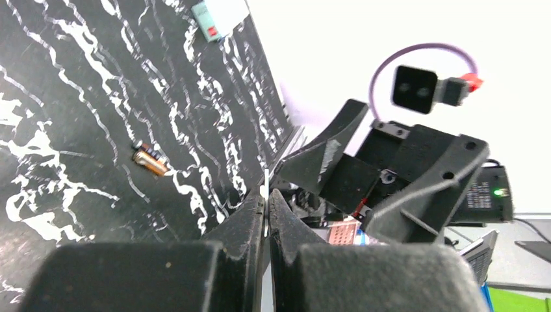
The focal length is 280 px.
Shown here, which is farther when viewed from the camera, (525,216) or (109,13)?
(525,216)

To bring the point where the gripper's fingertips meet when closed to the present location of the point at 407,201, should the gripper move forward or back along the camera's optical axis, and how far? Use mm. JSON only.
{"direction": "forward", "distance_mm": 28}

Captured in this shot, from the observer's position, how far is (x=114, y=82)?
0.304 metres

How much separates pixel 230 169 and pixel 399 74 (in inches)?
11.85

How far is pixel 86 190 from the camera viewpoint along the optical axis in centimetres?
26.8

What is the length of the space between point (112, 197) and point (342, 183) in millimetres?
233

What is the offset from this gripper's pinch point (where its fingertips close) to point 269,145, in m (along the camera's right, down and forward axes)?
(0.000, -0.045, 0.460)

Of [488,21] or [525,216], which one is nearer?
[488,21]

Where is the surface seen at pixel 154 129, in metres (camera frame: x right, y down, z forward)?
(-0.143, -0.036, 0.346)

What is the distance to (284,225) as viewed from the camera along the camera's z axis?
0.295 feet

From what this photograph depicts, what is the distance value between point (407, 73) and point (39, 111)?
332 millimetres

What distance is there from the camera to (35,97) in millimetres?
239

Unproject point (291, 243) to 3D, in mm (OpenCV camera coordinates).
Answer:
(6, 23, 75)

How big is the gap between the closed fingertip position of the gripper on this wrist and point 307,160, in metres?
0.088

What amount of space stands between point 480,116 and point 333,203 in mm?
550

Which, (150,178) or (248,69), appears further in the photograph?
(248,69)

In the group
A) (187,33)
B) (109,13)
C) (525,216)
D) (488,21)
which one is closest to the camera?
(109,13)

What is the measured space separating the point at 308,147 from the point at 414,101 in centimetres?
12.2

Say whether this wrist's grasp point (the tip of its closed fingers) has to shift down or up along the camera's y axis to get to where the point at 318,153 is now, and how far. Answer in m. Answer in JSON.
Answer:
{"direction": "up", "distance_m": 0.022}

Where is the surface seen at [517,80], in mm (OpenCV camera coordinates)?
(489, -155, 549)

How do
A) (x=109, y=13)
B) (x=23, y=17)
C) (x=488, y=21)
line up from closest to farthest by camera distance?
(x=23, y=17)
(x=109, y=13)
(x=488, y=21)

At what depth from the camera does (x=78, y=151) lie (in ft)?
0.870

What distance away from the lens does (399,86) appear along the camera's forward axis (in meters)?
0.273

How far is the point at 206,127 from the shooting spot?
0.432m

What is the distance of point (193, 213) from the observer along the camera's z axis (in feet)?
1.277

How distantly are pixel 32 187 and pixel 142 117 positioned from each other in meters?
0.134

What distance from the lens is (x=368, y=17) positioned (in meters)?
0.583
